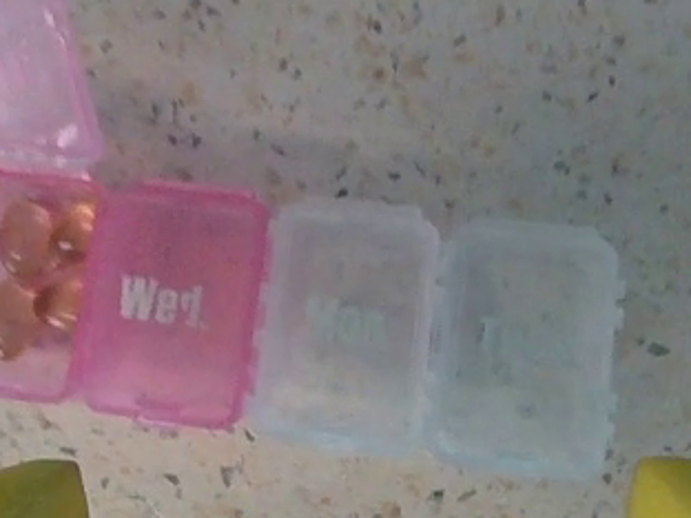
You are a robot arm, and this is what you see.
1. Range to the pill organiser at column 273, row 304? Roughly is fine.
Approx. 14 centimeters.
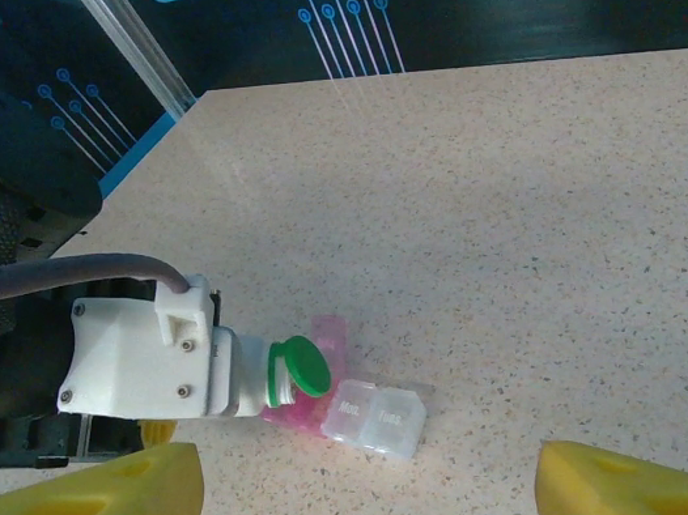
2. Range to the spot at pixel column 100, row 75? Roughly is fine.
Approx. 78 centimeters.
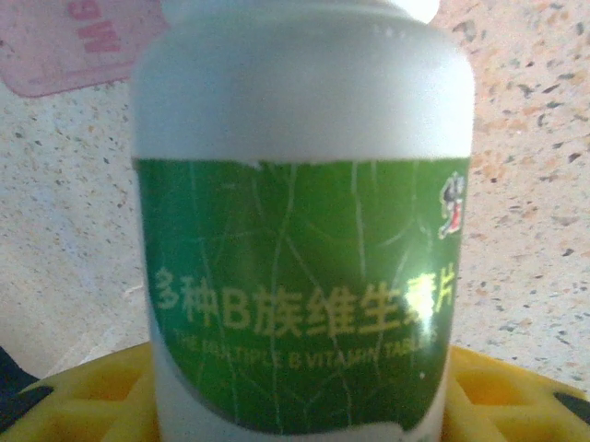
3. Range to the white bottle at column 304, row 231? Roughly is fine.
Approx. 5 centimeters.
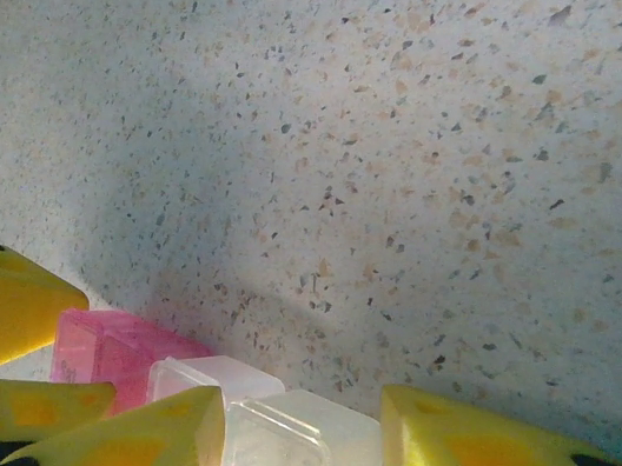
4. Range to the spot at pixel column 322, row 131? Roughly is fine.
Approx. 13 centimeters.
